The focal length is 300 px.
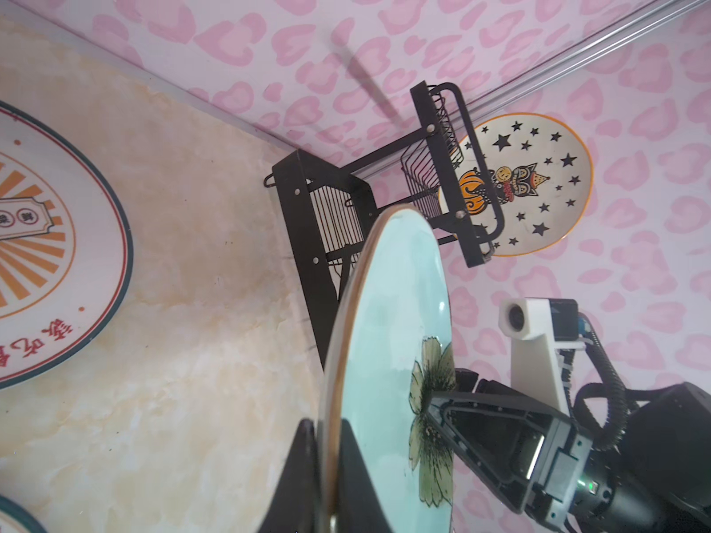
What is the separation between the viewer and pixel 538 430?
8.06 inches

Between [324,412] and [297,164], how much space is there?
38.0 centimetres

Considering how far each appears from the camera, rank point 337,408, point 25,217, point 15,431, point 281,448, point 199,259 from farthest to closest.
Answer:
point 281,448 > point 199,259 > point 25,217 > point 15,431 > point 337,408

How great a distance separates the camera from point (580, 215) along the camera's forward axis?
494 mm

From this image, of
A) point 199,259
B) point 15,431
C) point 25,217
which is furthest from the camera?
point 199,259

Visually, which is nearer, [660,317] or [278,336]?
[278,336]

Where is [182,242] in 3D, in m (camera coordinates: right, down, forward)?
(-0.182, -0.023, 0.293)

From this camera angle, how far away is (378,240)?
4.80 inches

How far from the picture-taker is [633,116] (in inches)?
23.41

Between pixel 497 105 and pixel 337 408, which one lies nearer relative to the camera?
pixel 337 408

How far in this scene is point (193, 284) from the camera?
292 mm

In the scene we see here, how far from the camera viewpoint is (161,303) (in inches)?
10.15

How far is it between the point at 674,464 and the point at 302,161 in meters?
0.431

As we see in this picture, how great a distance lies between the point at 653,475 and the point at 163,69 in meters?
0.571

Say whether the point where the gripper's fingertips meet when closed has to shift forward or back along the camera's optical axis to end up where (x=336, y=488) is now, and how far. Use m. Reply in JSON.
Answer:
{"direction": "back", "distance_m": 0.021}

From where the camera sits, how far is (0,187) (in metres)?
0.175

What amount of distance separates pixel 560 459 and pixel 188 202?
378mm

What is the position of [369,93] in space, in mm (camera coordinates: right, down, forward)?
(21, -280, 522)

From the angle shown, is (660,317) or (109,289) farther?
(660,317)

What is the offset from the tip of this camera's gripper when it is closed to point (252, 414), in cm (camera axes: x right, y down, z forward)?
(-10.2, 10.0, 22.1)

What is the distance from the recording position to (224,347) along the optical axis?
305 mm

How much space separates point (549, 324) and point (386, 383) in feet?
0.489

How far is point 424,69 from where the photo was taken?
51.7 cm

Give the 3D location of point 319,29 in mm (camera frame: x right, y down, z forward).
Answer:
(-47, -278, 371)

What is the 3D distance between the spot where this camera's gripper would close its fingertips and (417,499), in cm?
13.5

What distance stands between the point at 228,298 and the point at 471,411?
258 millimetres

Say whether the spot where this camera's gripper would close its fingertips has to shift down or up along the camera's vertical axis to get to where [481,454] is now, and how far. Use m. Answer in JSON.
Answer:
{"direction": "down", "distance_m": 0.065}
